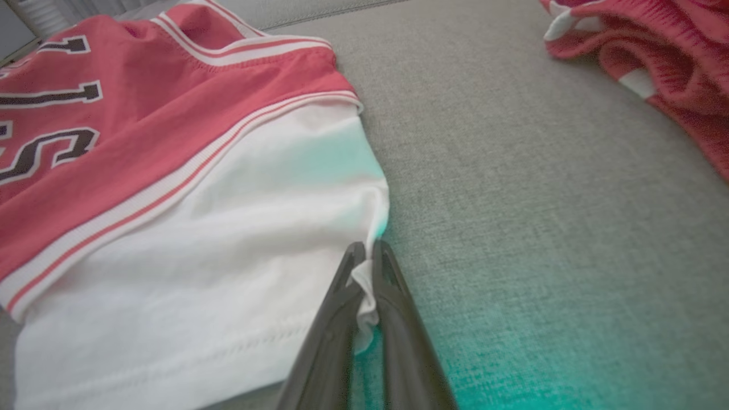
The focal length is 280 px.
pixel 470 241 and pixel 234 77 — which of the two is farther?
pixel 234 77

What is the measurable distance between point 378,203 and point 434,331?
0.048 metres

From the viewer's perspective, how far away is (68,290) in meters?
0.099

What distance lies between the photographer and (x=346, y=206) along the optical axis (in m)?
0.105

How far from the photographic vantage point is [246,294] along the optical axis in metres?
0.096

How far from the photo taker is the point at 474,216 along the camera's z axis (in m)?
0.101

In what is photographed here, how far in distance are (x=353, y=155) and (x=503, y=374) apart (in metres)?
0.092

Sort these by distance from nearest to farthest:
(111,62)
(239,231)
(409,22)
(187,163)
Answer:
(239,231), (187,163), (111,62), (409,22)

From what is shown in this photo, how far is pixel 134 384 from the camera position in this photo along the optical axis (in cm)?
8.5

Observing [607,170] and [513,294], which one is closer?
[513,294]

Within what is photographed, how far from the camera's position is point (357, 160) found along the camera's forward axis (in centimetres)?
11.6

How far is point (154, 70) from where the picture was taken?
0.526 feet

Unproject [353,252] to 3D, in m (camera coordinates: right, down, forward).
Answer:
(-0.004, 0.008, 0.094)

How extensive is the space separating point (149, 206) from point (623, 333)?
0.567 feet

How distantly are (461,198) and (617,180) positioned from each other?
0.059 m

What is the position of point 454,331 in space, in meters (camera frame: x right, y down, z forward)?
(0.026, 0.030, 0.082)

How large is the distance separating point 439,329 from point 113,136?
17.2cm

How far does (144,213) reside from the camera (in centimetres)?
11.4

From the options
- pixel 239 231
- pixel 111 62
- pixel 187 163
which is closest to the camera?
pixel 239 231

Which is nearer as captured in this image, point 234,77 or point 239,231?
point 239,231

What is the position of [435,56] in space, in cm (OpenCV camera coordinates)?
(4.3, -10.5, 17.0)

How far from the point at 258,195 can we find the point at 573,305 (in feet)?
0.382

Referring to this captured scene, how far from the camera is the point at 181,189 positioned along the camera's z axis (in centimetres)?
11.9
